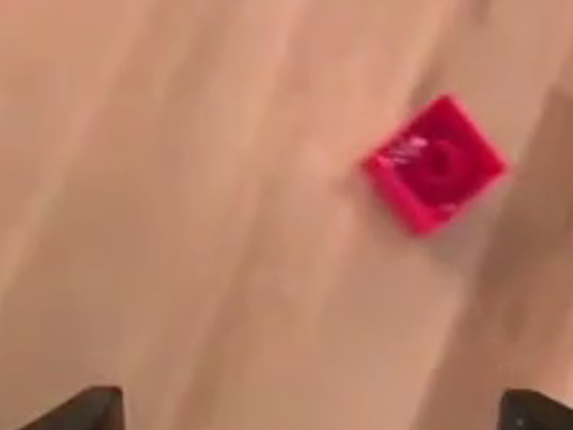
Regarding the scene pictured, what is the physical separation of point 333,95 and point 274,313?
0.075 meters

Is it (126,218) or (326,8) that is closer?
(126,218)

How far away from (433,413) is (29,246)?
140mm

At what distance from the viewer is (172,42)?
0.275 metres

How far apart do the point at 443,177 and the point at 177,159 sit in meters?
0.085

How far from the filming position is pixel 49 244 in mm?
257

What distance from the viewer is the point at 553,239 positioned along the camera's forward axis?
0.285 metres

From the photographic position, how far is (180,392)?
255 mm

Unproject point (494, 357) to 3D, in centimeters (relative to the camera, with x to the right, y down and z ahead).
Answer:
(6.9, 4.7, 27.4)

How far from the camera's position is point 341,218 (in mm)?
274

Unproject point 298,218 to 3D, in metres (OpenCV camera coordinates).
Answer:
(0.003, 0.002, 0.271)

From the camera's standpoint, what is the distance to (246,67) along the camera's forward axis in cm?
27.7

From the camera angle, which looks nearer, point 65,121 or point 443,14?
point 65,121

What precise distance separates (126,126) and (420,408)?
5.17 inches

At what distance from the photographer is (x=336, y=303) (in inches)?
10.56

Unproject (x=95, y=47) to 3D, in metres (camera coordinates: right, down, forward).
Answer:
(-0.062, -0.054, 0.270)

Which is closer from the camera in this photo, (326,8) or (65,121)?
(65,121)

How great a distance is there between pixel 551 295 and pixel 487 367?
0.033 m

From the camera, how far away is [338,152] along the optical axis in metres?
0.278

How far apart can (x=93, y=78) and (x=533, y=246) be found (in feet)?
0.511

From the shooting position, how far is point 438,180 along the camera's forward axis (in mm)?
265
